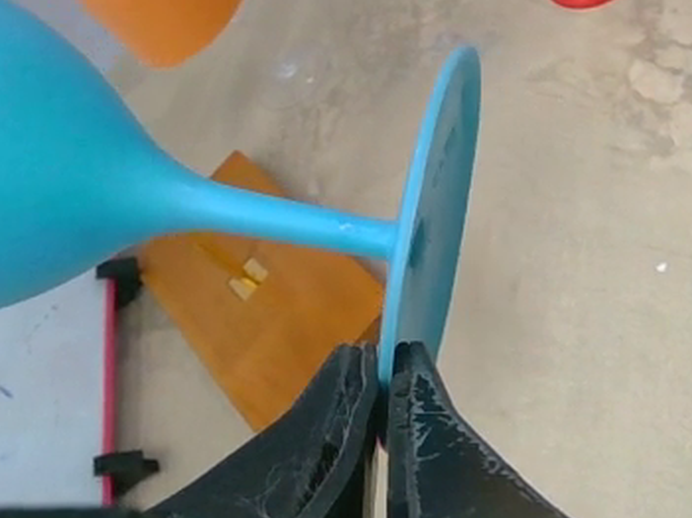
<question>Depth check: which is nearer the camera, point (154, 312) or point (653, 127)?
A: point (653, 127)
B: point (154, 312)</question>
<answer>A</answer>
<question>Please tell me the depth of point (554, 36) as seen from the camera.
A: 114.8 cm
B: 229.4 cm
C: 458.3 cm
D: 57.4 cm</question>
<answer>D</answer>
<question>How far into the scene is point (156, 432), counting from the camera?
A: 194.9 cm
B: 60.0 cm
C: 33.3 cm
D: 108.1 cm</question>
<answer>B</answer>
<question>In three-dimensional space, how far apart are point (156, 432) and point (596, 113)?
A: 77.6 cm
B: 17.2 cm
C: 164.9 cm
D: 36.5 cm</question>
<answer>D</answer>
